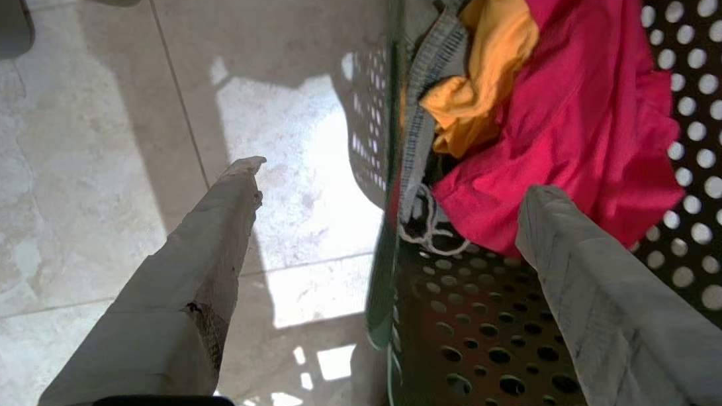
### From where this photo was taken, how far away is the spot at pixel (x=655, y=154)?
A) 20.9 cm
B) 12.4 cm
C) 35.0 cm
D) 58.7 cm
C) 35.0 cm

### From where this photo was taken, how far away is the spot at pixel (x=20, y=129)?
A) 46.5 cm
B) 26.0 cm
A) 46.5 cm

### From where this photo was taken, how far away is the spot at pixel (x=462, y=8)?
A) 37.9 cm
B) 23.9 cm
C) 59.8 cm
A) 37.9 cm

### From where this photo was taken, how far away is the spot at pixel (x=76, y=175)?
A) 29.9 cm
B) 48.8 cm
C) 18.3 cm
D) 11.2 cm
B) 48.8 cm

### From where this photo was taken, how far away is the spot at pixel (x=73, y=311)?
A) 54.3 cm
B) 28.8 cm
A) 54.3 cm

